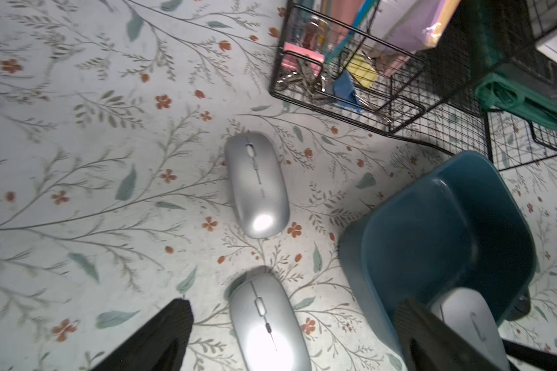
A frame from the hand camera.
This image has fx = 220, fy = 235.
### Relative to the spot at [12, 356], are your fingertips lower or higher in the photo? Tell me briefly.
The fingertips are higher in the photo.

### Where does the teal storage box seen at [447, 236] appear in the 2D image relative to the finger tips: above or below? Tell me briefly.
The teal storage box seen at [447, 236] appears above the finger tips in the 2D image.

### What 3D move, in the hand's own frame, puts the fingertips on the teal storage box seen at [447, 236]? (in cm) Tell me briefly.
It's 22.8 centimetres right, 11.6 centimetres down and 18.8 centimetres forward.

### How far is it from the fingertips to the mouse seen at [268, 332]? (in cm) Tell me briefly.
I'd put it at 13.1 centimetres.

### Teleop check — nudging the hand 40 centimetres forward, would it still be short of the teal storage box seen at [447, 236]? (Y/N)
N.

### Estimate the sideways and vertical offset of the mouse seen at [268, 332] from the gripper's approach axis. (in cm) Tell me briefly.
Shift 2.0 centimetres left and 11.5 centimetres down.

